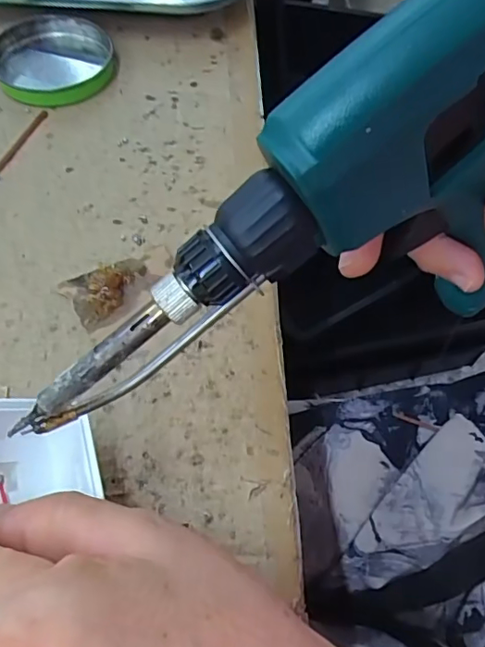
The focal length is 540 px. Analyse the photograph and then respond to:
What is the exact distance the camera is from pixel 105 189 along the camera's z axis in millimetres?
270

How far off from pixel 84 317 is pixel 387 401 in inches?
10.62

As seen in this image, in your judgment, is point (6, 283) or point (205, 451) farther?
point (6, 283)

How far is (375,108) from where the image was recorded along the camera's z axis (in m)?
0.125

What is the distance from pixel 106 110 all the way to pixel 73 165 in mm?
43

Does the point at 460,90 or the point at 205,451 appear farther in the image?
the point at 205,451

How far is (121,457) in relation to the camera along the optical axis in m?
0.199

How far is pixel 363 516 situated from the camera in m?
0.361

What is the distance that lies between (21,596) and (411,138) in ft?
0.432

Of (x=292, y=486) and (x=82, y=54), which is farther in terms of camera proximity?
(x=82, y=54)

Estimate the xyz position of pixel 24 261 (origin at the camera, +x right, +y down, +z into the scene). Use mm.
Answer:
(-98, -28, 247)

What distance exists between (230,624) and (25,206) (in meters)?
0.216

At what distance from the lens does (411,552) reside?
1.156 feet

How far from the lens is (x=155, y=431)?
0.204 meters

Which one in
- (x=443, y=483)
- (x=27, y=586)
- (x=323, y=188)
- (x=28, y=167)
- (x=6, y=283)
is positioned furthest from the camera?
(x=443, y=483)

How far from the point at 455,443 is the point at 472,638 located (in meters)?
0.117

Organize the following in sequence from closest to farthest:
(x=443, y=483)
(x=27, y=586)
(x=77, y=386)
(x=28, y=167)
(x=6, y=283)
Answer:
(x=27, y=586) < (x=77, y=386) < (x=6, y=283) < (x=28, y=167) < (x=443, y=483)

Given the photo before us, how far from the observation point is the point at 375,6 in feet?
3.866

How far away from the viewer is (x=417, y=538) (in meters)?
0.346

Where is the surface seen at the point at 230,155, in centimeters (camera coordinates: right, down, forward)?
(-0.6, -8.6, 28.2)

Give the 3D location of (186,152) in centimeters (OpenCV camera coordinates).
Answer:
(-2.9, -8.7, 28.2)

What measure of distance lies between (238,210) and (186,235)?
0.117 m

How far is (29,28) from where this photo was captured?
1.066 ft
